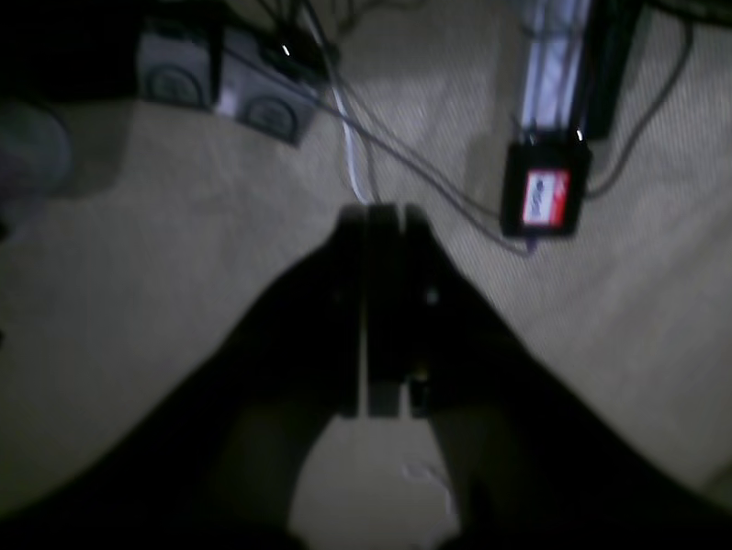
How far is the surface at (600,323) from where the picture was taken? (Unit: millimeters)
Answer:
219 millimeters
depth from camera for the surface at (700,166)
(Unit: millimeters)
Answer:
177 millimeters
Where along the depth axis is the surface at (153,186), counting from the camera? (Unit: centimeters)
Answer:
18.3 centimeters
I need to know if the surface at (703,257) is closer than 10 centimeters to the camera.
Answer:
nope
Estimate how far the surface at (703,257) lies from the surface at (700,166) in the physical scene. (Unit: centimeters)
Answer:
4.1 centimeters
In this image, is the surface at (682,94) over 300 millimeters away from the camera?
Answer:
nope
